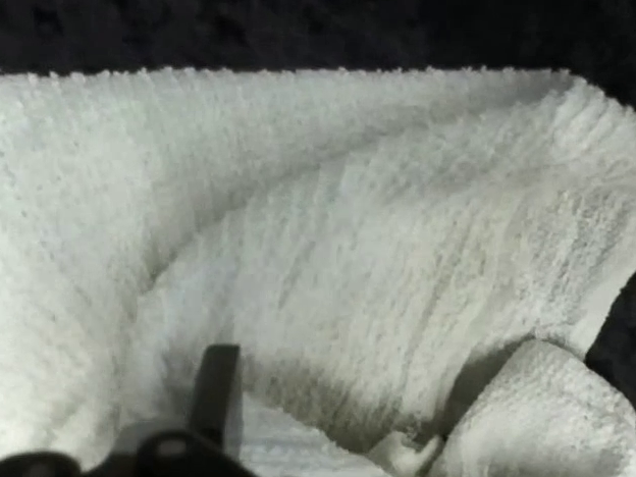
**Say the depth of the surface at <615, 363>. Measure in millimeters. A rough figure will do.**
231 mm.

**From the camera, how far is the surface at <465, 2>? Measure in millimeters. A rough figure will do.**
192 mm.

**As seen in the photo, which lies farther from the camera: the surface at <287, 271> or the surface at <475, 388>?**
The surface at <475, 388>.

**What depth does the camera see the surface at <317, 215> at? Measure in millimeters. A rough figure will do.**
188 mm.

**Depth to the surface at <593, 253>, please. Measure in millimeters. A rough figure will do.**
213 mm.

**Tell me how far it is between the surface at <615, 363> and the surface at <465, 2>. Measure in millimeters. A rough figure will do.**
119 mm.

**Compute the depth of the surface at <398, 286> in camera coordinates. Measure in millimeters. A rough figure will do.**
204 mm.

